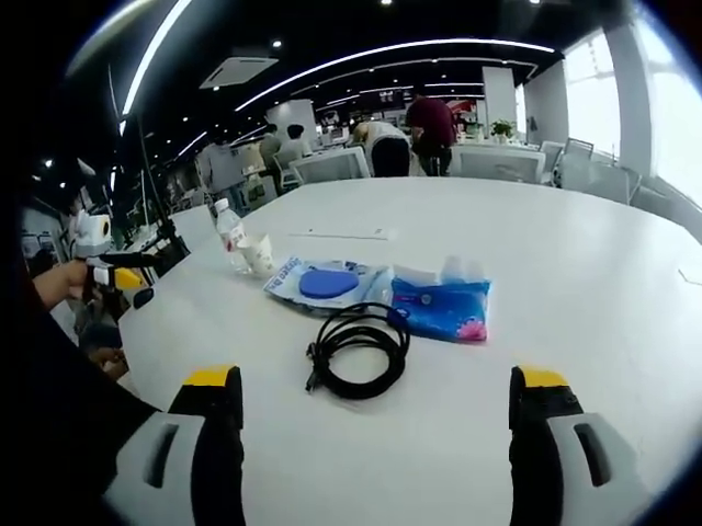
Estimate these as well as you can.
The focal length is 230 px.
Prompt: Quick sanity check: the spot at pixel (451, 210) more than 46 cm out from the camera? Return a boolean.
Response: True

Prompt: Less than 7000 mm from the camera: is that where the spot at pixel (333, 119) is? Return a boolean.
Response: True

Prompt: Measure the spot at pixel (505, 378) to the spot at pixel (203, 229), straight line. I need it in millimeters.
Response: 2584 mm.

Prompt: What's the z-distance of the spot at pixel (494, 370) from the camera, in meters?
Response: 0.224 m.

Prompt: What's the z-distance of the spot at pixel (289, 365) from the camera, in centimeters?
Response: 27.8 cm.

